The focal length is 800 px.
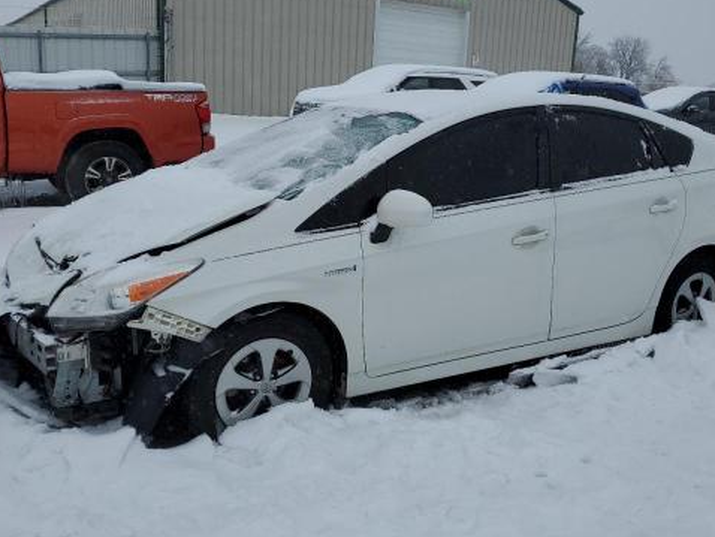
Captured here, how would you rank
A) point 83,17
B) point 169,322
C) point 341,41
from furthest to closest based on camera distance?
point 83,17, point 341,41, point 169,322

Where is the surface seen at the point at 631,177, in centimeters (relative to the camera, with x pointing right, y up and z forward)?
(151, 50, 443)

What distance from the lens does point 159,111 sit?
881 centimetres

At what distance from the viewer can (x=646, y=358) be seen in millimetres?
4347

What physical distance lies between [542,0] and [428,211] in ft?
76.4

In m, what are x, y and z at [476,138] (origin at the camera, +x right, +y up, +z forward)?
(0.59, 0.64, 4.00)

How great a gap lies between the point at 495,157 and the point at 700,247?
1.53 meters

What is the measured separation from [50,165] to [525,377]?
617 cm

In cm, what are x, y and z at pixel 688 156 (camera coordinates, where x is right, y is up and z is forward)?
(193, 65, 470)

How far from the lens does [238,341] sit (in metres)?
3.38

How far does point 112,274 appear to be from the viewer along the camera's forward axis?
332 centimetres

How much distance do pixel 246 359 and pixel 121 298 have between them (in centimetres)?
58

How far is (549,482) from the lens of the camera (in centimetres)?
320

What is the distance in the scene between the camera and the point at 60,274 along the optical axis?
350 centimetres

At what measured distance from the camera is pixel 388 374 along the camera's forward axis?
3.76 meters

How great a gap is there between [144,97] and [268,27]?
41.1 ft

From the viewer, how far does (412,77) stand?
45.4 ft

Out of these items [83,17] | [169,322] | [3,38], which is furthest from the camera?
[83,17]

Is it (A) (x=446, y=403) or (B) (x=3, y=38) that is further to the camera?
(B) (x=3, y=38)

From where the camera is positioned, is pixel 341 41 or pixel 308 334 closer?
pixel 308 334

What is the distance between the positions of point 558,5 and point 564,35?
921 millimetres

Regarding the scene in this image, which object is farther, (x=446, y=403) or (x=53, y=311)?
(x=446, y=403)

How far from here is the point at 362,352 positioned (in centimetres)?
366
